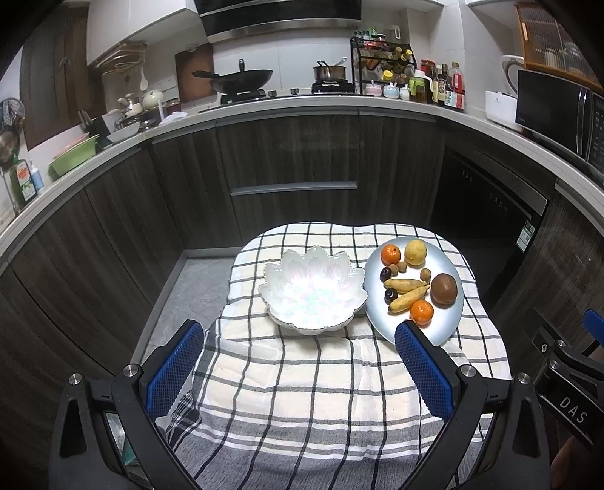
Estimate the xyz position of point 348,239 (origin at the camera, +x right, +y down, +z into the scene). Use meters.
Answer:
(0.130, -0.046, 0.598)

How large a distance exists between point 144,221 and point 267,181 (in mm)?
612

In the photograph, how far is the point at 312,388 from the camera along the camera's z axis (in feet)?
1.043

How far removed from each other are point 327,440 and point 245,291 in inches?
13.33

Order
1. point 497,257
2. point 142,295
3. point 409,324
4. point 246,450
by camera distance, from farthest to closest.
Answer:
point 142,295
point 497,257
point 246,450
point 409,324

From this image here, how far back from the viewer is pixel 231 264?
1.291 m

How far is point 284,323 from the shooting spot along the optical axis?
36.0cm

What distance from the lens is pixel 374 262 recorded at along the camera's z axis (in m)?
0.503

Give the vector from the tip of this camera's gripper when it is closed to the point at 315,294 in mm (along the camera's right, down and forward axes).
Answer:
(33, 41, 334)

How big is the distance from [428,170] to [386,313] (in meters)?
0.839

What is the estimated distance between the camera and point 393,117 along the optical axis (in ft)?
2.525

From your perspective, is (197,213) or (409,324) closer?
(409,324)

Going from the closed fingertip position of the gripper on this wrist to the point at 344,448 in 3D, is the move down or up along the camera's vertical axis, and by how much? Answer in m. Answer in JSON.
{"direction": "down", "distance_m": 0.235}

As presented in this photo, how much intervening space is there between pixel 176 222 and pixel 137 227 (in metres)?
0.302

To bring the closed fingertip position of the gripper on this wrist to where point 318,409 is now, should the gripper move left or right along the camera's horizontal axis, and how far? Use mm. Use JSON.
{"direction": "right", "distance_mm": 29}

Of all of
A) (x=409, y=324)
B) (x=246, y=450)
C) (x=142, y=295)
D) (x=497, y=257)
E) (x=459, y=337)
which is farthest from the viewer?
(x=142, y=295)

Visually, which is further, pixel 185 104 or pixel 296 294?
pixel 185 104

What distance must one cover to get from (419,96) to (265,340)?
122.4 cm

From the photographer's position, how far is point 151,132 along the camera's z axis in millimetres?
795

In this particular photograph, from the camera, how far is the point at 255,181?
0.999 m

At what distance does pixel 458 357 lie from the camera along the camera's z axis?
1.021 feet

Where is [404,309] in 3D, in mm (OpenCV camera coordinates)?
(198, 100, 399)

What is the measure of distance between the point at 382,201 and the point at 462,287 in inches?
28.26

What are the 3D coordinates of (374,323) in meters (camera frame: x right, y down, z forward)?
(0.131, 0.117, 0.378)

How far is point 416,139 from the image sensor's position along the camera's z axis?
0.821 metres

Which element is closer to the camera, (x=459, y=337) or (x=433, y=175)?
(x=459, y=337)

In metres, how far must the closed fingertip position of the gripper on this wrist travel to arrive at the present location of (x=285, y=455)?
0.265
